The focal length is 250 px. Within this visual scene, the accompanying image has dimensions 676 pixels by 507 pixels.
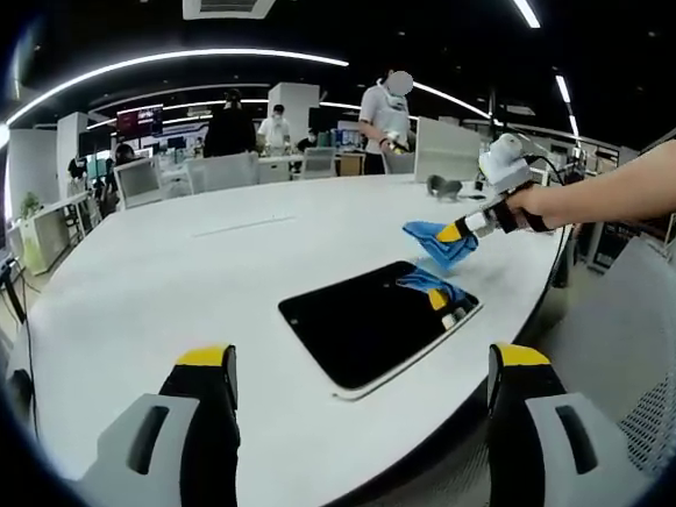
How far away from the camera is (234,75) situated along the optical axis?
13.869ft

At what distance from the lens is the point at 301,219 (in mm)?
660

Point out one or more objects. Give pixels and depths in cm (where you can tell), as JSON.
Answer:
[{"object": "white table", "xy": [185, 263], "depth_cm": 41.0}, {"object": "dark rectangular mirror", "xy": [368, 327]}, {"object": "grey mesh chair", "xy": [663, 356]}, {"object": "blue cleaning cloth", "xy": [433, 235], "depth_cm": 37.1}]

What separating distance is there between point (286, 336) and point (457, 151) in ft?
4.928

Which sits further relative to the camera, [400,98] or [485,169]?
[400,98]

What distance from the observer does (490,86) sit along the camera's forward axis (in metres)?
3.585

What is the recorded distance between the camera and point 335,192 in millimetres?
992

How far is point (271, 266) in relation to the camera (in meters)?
0.411

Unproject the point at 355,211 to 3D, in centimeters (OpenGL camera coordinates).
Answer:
(5.2, 12.9, -74.2)

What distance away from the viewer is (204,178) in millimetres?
1143

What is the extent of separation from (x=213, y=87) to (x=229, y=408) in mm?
6624

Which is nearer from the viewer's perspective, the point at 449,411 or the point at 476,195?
the point at 449,411

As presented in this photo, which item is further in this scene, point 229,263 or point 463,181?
point 463,181

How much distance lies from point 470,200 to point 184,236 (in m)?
1.064

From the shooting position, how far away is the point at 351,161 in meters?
3.884

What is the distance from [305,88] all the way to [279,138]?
2.615 meters

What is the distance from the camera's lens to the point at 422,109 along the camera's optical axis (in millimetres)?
4833

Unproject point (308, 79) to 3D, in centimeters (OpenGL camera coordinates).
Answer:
(-82.6, 427.9, -501.3)
